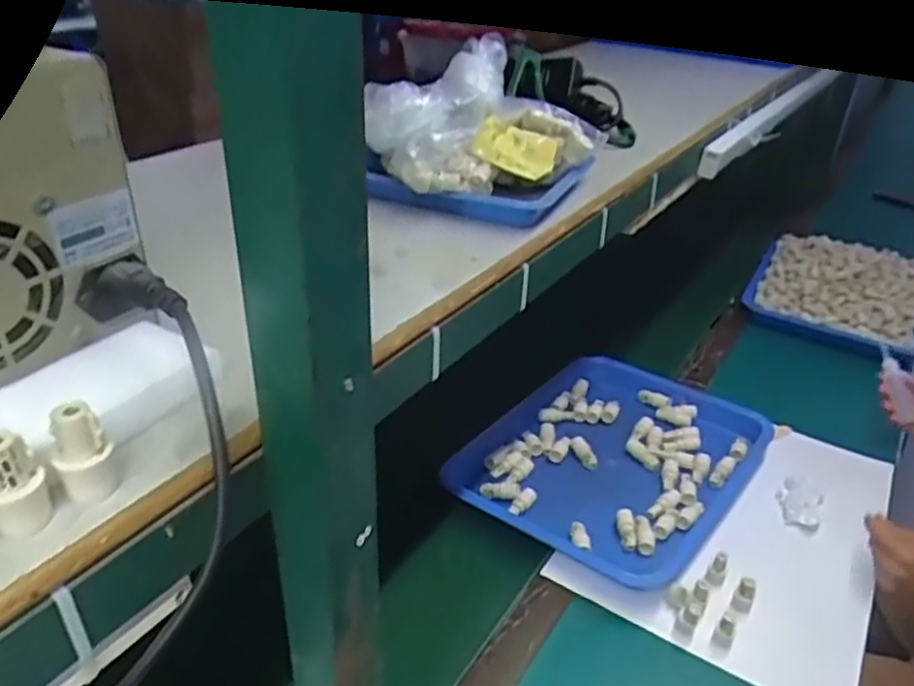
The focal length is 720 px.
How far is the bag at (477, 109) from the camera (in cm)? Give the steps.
Opposite edges: (365, 136), (593, 137)
True size ≈ 20.7 cm
Apparent size = √((593 − 365)² + (137 − 136)²) = 228 px
Depth = focal length × true size / apparent size = 720 × 20.7 / 228 = 65.4 cm
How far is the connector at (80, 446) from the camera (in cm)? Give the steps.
Opposite edges: (57, 406), (106, 499)
True size ≈ 4.4 cm
Apparent size = √((106 − 57)² + (499 − 406)²) = 105 px
Depth = focal length × true size / apparent size = 720 × 4.4 / 105 = 30.2 cm
